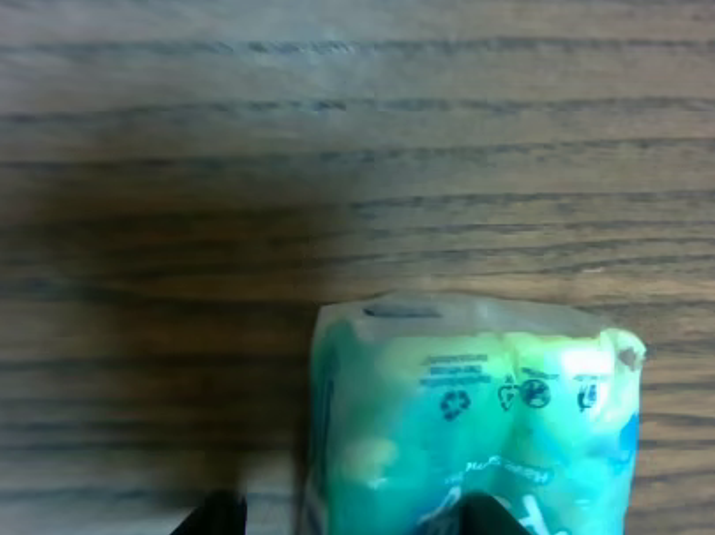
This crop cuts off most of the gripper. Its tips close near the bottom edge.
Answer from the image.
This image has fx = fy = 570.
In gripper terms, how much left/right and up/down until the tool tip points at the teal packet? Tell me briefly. Adjust 0.015 m to the right and 0.029 m up.
